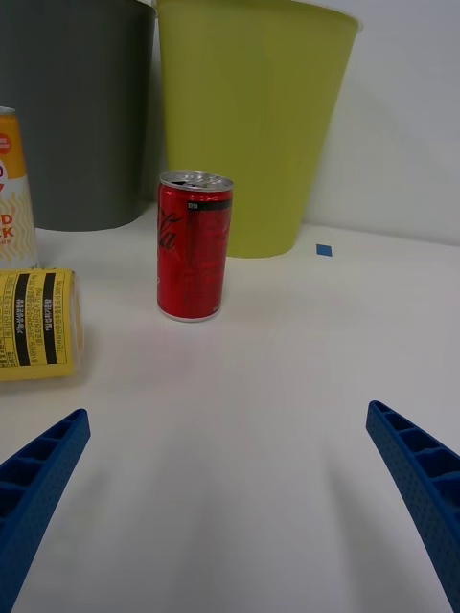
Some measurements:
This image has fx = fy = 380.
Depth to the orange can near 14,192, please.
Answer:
approx. 27.8 cm
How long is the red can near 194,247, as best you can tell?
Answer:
approx. 11.1 cm
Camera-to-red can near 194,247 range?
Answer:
approx. 26.1 cm
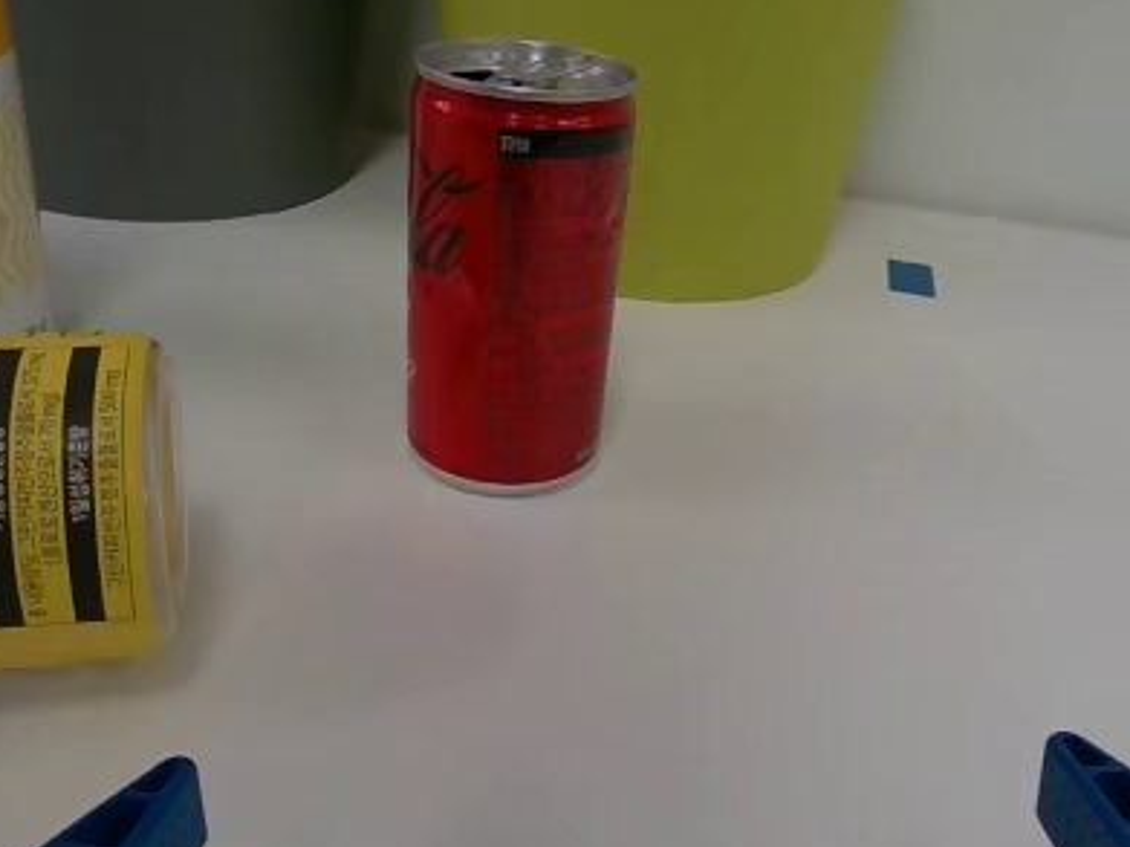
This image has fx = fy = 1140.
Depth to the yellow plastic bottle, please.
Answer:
approx. 19.0 cm
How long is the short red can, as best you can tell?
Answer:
approx. 11.4 cm
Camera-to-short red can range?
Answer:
approx. 26.2 cm
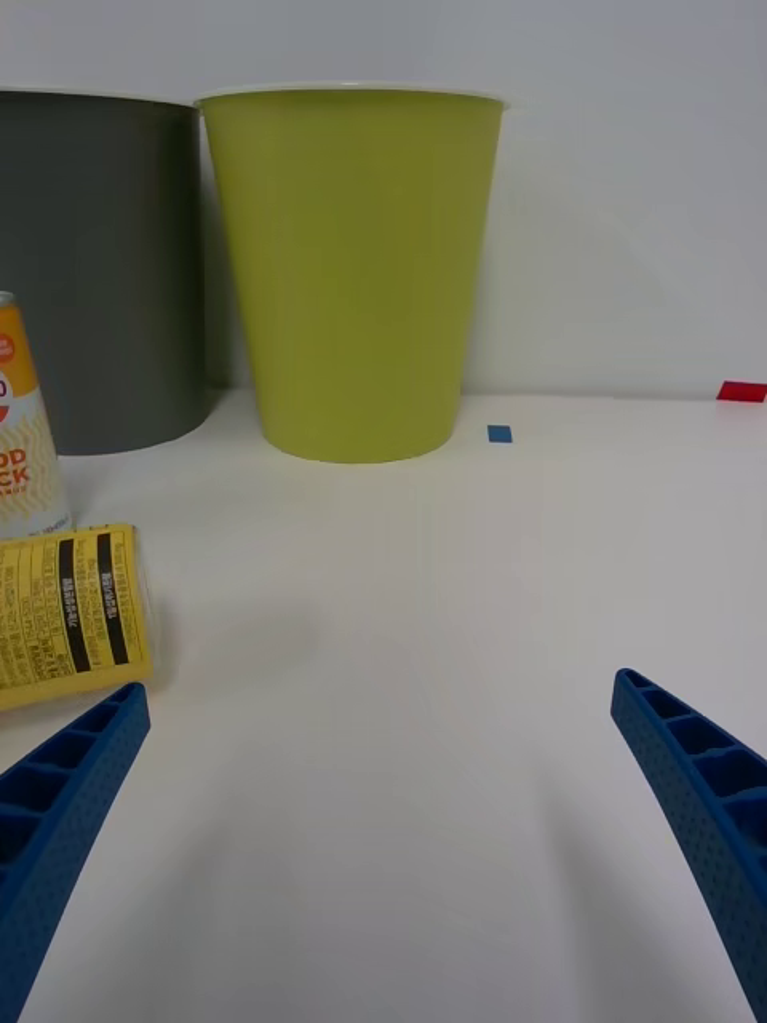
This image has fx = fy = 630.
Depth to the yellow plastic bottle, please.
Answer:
approx. 22.1 cm
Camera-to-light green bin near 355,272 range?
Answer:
approx. 38.5 cm
